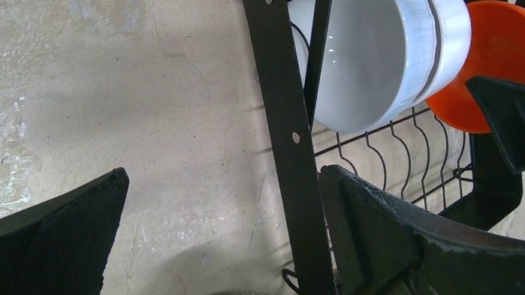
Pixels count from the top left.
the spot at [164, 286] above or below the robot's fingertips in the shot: below
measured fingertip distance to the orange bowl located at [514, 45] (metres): 0.255
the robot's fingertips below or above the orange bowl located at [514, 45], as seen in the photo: below
